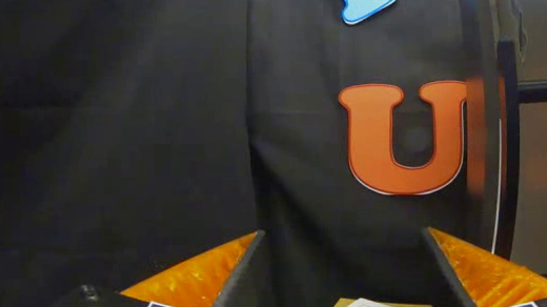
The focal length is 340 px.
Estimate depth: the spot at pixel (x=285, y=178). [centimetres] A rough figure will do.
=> The depth is 83 centimetres.
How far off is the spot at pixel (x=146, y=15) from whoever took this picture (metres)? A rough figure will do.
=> Maybe 0.61 metres.
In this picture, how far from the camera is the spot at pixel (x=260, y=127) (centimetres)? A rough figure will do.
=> Looks like 83 centimetres.
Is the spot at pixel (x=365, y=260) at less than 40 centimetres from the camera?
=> No
